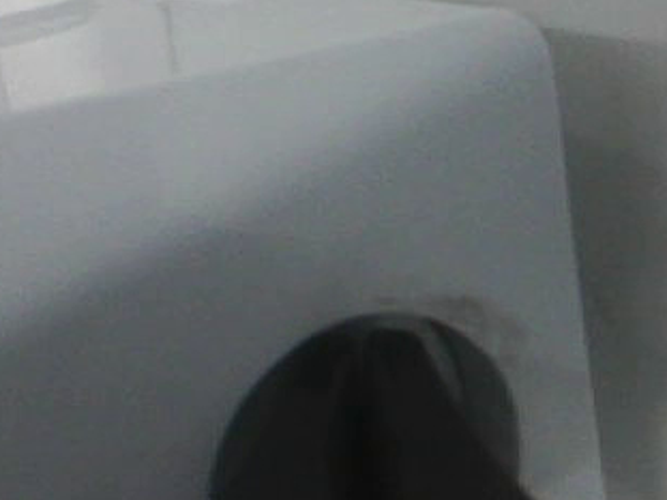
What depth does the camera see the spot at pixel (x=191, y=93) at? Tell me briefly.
The spot at pixel (x=191, y=93) has a depth from the camera of 0.097 m.

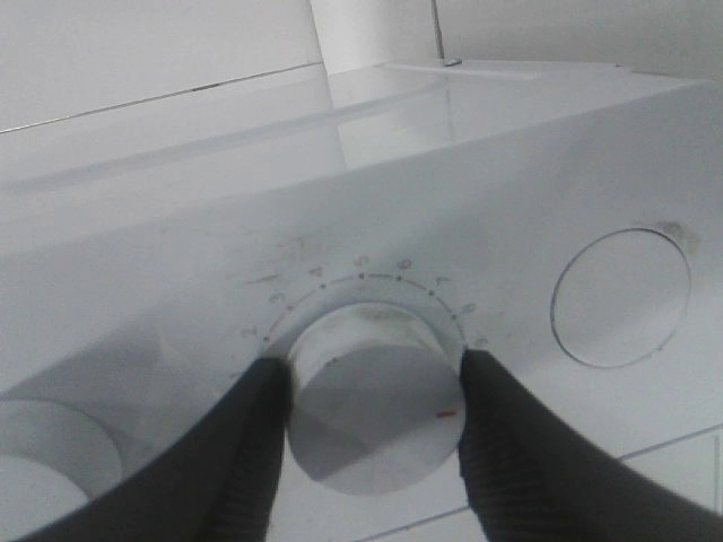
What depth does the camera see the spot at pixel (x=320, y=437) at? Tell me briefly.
The spot at pixel (x=320, y=437) has a depth from the camera of 0.109 m.

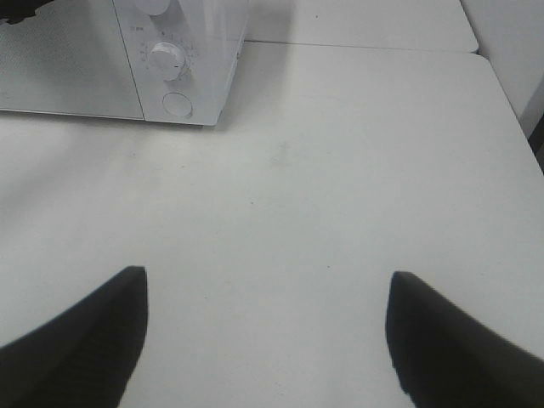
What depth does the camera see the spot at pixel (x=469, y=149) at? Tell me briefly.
The spot at pixel (x=469, y=149) has a depth from the camera of 0.521 m.

